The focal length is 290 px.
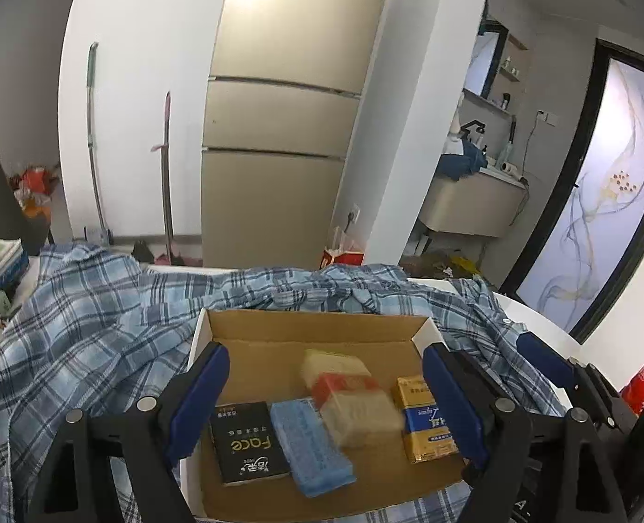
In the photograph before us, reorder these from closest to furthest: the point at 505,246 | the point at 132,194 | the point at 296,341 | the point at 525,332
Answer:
the point at 525,332 < the point at 296,341 < the point at 132,194 < the point at 505,246

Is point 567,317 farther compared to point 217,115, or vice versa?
point 567,317

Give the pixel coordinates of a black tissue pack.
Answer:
[247, 443]

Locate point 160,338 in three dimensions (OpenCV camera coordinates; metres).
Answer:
(-0.153, 0.072, 0.233)

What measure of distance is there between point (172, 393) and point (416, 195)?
137.4cm

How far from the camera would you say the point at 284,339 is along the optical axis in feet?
0.915

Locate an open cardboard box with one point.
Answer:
(313,319)

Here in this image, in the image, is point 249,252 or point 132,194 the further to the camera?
point 132,194

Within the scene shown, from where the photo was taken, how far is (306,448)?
17.3cm

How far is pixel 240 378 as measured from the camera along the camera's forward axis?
23.7 centimetres

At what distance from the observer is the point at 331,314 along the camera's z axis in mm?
275

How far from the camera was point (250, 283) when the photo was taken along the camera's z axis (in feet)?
1.068

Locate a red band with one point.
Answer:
(340, 384)

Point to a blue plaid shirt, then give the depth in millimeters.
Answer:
(94, 326), 215 millimeters

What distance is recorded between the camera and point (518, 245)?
1728 millimetres

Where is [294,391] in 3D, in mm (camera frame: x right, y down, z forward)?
(-25, 116, 239)

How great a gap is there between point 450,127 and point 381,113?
338mm

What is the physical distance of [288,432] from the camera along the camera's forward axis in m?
0.181

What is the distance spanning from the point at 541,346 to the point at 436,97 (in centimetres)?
120.3

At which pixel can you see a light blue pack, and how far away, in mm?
(313,447), 176 mm

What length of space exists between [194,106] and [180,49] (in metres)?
0.315

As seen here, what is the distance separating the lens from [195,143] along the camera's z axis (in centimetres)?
125.0
